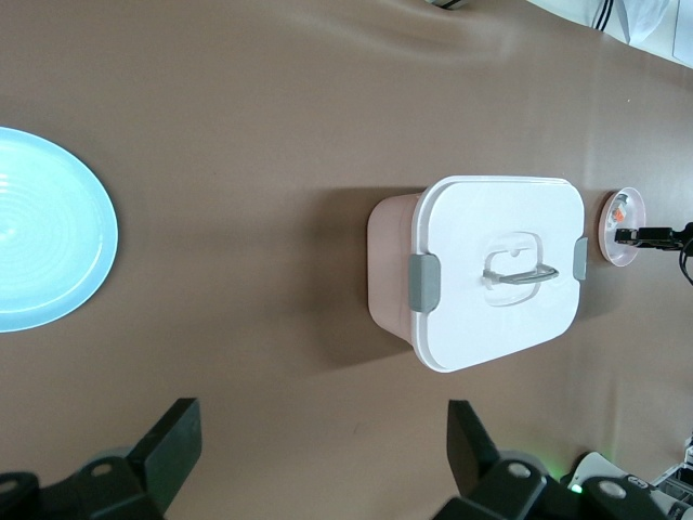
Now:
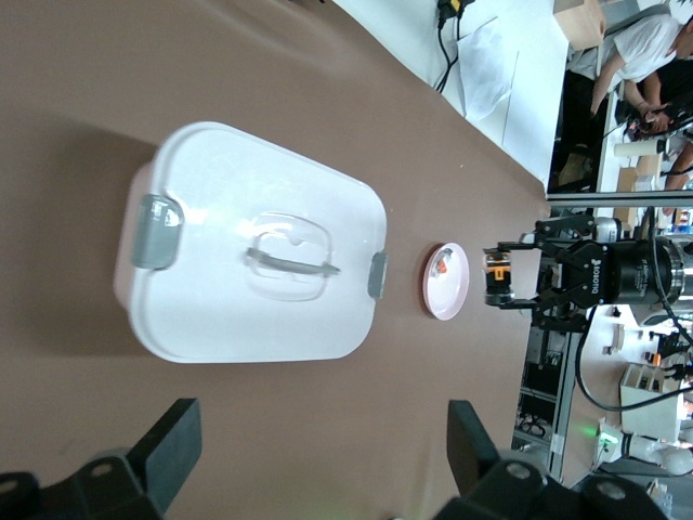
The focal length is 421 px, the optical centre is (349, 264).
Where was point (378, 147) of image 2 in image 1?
[545, 116]
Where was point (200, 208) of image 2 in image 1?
[449, 253]
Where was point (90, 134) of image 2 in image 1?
[332, 196]
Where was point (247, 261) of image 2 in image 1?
[483, 281]
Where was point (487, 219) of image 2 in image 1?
[660, 147]
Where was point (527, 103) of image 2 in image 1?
out of view
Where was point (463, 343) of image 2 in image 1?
[642, 283]
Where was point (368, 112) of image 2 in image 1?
[533, 84]
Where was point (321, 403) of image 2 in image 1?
[520, 365]
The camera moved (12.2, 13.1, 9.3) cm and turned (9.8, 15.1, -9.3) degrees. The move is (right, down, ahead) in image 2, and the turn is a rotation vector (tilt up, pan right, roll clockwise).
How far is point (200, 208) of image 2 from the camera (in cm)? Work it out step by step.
Match in image 1: (449, 253)
Lens distortion: small
With the camera's turn undone = (449, 253) rotated by (-9.8, -15.1, 9.3) degrees = (332, 332)
Shift in x = 332 - 200 = 132 px
Pixels from centre = 332 - 349 = -17 px
Depth = (focal length * move right - pixels from centre * move ahead) / shift = (421 * 12.2 - (-17) * 9.3) / 132 = (5136.2 - (-158.1)) / 132 = 5294.3 / 132 = 40.1 cm
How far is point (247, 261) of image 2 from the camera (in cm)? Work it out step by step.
Match in image 1: (483, 281)
Lens distortion: small
With the camera's turn undone = (483, 281) rotated by (-9.8, -15.1, 9.3) degrees = (360, 364)
Shift in x = 360 - 247 = 113 px
Pixels from centre = 360 - 349 = 11 px
Depth = (focal length * move right - pixels from centre * move ahead) / shift = (421 * 12.2 - 11 * 9.3) / 113 = (5136.2 - 102.3) / 113 = 5033.9 / 113 = 44.5 cm
